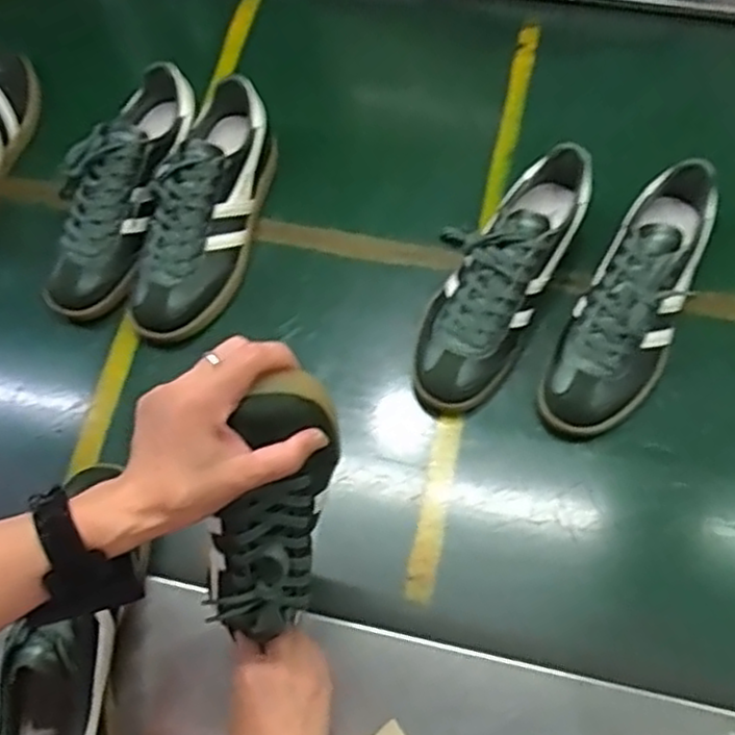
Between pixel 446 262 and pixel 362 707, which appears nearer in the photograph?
pixel 362 707

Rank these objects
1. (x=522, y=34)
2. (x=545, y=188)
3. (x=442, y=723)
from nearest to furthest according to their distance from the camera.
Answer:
(x=442, y=723)
(x=545, y=188)
(x=522, y=34)

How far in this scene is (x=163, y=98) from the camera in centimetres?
82.9

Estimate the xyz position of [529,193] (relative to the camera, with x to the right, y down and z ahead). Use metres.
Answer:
(0.166, -0.177, 0.799)

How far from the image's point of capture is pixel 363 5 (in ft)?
3.175

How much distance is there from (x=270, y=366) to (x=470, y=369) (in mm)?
308

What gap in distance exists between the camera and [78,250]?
781mm

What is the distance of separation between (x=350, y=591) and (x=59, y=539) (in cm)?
31.4

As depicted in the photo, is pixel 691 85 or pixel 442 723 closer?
pixel 442 723

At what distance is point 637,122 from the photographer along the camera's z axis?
972mm

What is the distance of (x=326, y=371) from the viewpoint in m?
0.758

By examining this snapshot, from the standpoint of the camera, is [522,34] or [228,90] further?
[522,34]

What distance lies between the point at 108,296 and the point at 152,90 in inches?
8.67

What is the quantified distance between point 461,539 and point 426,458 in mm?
83

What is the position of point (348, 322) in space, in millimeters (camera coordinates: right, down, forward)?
(-20, -45, 784)

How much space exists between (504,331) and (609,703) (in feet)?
1.090

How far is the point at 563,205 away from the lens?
0.790 meters

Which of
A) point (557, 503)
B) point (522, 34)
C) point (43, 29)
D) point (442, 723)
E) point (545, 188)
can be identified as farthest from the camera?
point (43, 29)

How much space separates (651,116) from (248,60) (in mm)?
508

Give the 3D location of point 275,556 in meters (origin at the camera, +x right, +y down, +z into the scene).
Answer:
(-0.058, 0.121, 0.476)

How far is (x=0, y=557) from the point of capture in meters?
0.412

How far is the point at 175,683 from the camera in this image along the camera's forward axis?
0.886 m

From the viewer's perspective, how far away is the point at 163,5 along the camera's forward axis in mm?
1044
